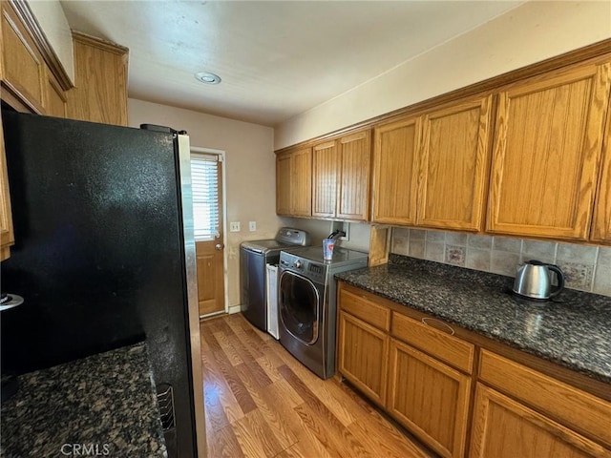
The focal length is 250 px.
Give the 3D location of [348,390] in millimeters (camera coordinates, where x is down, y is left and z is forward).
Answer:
(1255, -337, 1944)

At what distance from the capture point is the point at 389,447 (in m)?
1.51

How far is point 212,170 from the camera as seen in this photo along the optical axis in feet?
9.59

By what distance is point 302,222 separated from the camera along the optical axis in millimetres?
3312

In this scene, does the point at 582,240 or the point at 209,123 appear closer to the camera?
the point at 582,240

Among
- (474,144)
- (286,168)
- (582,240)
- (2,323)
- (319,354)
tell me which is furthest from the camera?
(286,168)

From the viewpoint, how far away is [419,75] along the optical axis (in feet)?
5.27

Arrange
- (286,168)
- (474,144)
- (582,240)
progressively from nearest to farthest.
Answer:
1. (582,240)
2. (474,144)
3. (286,168)

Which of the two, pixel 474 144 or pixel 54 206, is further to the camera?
pixel 474 144

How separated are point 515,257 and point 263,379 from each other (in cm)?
205

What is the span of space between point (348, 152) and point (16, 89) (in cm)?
191

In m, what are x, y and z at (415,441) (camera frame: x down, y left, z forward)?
(1.31, -0.68, 1.54)

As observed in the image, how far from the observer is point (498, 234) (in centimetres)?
136

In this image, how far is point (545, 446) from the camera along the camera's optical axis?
39.8 inches

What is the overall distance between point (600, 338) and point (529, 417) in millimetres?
448

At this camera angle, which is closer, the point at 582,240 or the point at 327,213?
the point at 582,240

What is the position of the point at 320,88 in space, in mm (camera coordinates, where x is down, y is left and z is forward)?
(-1184, -124, 2107)

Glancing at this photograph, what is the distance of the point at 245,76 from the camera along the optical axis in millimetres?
1931

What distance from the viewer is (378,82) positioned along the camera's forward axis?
73.5 inches

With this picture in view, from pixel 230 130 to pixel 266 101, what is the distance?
77 centimetres

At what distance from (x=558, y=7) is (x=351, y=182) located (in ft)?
4.62

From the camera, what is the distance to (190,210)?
1064 millimetres

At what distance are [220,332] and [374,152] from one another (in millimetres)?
2439
